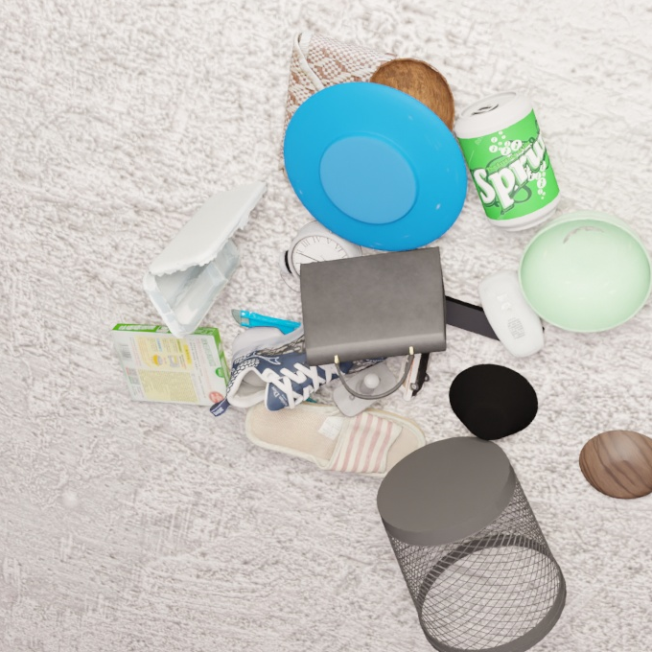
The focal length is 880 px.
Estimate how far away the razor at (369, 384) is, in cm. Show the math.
Edges: (333, 402), (400, 365)
Real size across the view ≈ 10.1 cm
Apparent size = √((400 − 333)² + (402 − 365)²) = 77 px
Depth = focal length × real size ÷ apparent size = 880 × 10.1 ÷ 77 = 115.4 cm
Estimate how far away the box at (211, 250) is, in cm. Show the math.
Edges: (262, 183), (166, 326)
Real size across the view ≈ 21.3 cm
Apparent size = √((262 − 166)² + (326 − 183)²) = 172 px
Depth = focal length × real size ÷ apparent size = 880 × 21.3 ÷ 172 = 109.0 cm
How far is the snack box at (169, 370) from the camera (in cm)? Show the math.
Edges: (118, 361), (228, 366)
Real size across the view ≈ 16.6 cm
Apparent size = √((228 − 118)² + (366 − 361)²) = 110 px
Depth = focal length × real size ÷ apparent size = 880 × 16.6 ÷ 110 = 132.8 cm
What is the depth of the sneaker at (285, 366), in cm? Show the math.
Edges: (230, 371), (381, 359)
Real size across the view ≈ 20.3 cm
Apparent size = √((381 − 230)² + (371 − 359)²) = 151 px
Depth = focal length × real size ÷ apparent size = 880 × 20.3 ÷ 151 = 118.3 cm
